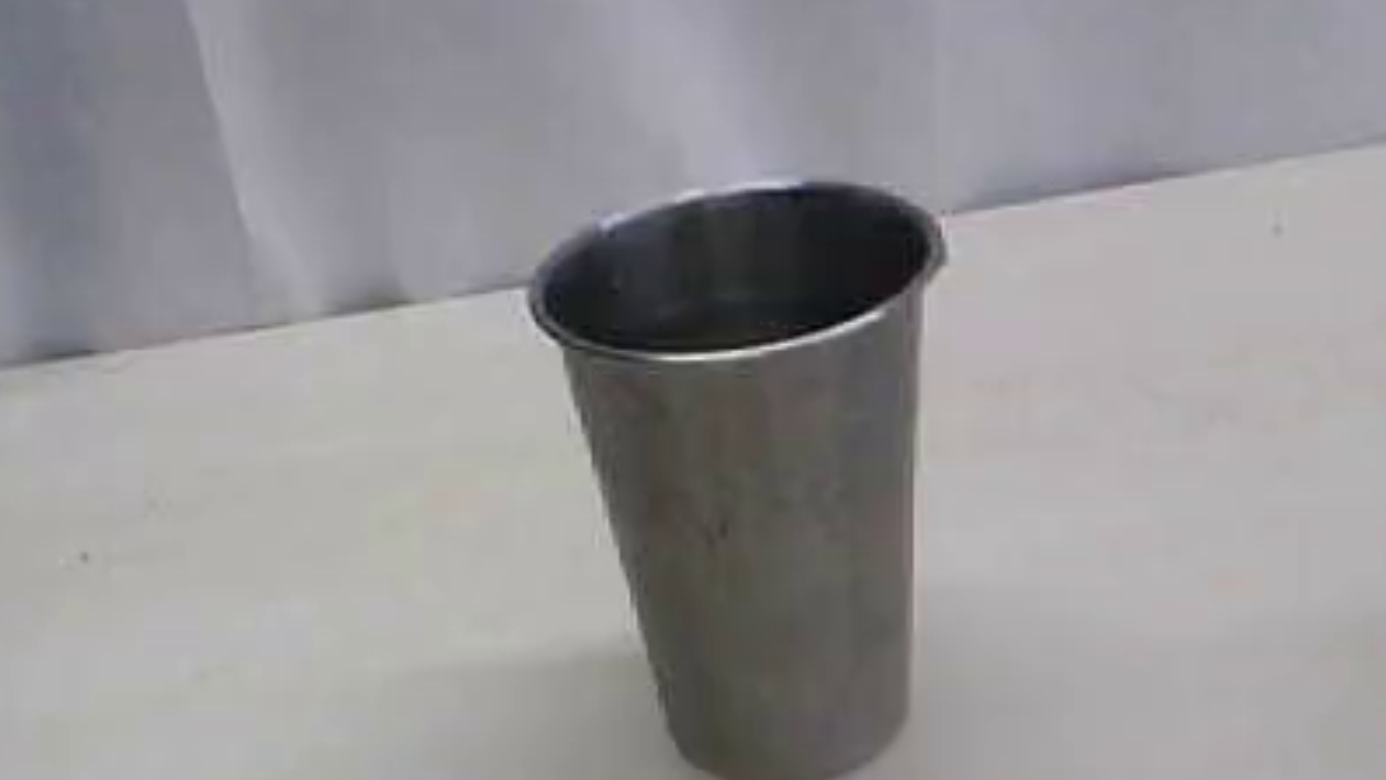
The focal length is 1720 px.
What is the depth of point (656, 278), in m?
0.41
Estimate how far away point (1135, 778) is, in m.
0.39
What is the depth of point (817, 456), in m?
0.35
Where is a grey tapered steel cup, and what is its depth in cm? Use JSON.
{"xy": [764, 571], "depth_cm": 37.0}
